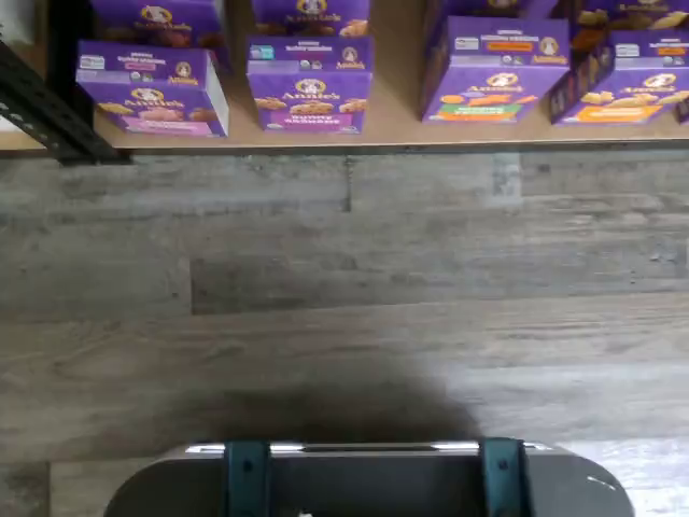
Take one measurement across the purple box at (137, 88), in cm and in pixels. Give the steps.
Physical size ≈ 17.2 cm
Edges: (80, 84), (224, 95)
Size in the image = √((224 - 80)² + (95 - 84)²) = 144 px
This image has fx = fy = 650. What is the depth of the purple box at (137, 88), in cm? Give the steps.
Distance = focal length · physical size / size in the image = 650 · 17.2 / 144 = 77.6 cm
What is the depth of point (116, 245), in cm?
95.7
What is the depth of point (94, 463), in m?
0.919
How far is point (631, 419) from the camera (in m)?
0.962
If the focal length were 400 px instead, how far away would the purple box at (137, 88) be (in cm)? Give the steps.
Distance = focal length · physical size / size in the image = 400 · 17.2 / 144 = 47.8 cm
